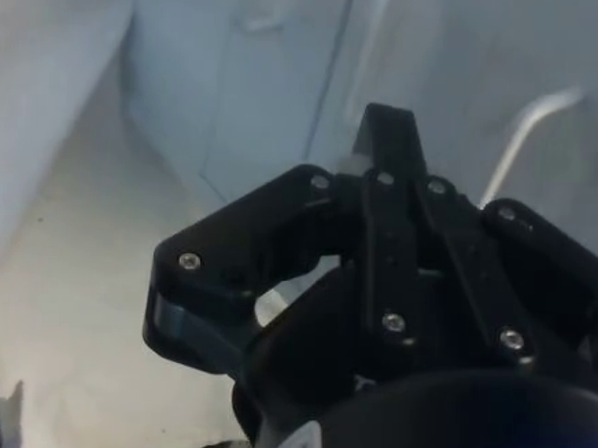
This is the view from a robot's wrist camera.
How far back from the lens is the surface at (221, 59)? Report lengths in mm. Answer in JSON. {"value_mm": 446}
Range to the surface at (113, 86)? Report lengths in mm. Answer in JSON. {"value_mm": 537}
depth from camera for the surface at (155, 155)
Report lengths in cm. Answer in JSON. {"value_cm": 60.2}
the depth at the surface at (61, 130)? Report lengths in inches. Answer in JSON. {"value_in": 20.2}
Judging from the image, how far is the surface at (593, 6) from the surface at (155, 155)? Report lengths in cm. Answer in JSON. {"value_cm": 38.9}
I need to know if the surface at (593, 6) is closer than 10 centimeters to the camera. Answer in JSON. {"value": false}
